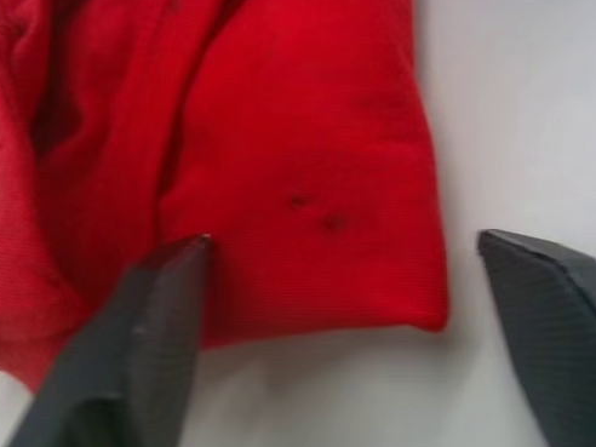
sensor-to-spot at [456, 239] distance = 4 inches.
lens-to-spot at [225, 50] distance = 5 inches.
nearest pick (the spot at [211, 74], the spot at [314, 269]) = The spot at [314, 269].
